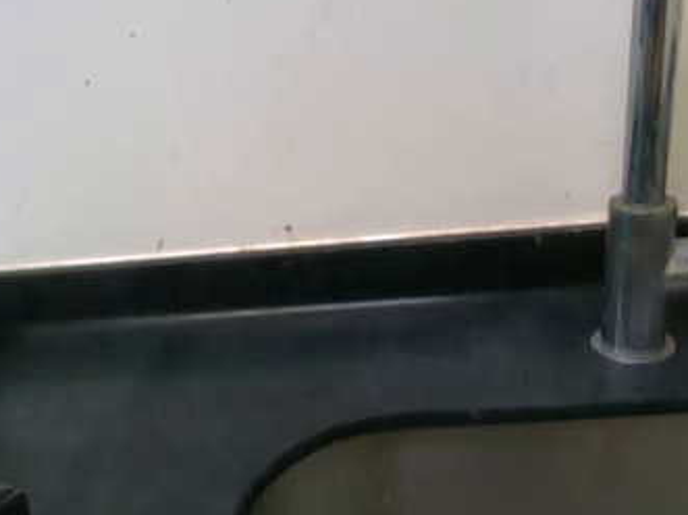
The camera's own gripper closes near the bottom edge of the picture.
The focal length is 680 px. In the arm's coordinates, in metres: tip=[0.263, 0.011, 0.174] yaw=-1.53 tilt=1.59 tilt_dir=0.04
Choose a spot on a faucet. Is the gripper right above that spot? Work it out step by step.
Faucet: pixel (655, 129)
Where the gripper would land: below the image
Error right in the image: about 0.149 m
Error up in the image: about 0.301 m
Image right, in the arm's axes = (cos(yaw), sin(yaw)) = (cos(-1.53), sin(-1.53)) = (0.041, -0.999)
Image up, in the arm's axes = (-sin(yaw), cos(yaw)) = (0.999, 0.041)
Move = error right * image right + error up * image up = 0.149 * (0.041, -0.999) + 0.301 * (0.999, 0.041) = (0.307, -0.137) m
Target = tip + move = (0.263, 0.011) + (0.307, -0.137) = (0.570, -0.126) m
Length of the move = sqrt(0.307^2 + (-0.137)^2) = 0.336 m
Lined up (within 0.02 m)? 0.336 >= 0.02, so no
